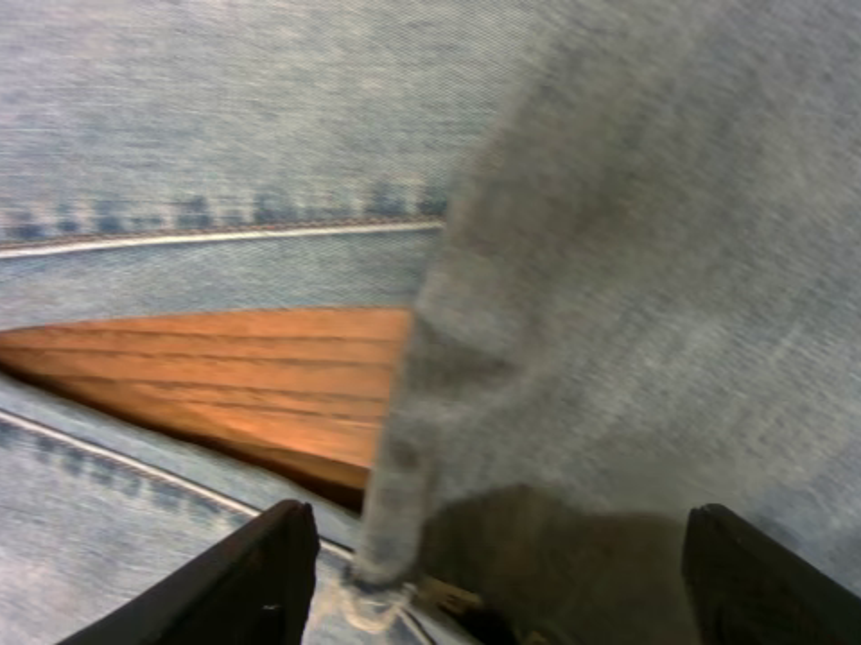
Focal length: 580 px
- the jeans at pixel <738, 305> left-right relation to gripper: right
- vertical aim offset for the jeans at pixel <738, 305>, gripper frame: up 0.014 metres
